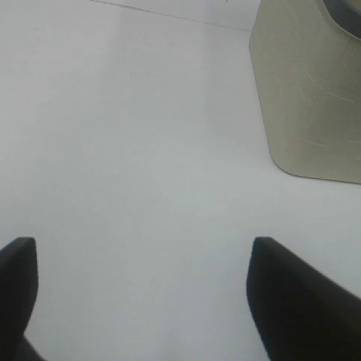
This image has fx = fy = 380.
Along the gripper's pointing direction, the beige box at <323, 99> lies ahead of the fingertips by 22.2 centimetres.
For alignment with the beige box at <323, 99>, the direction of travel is right.
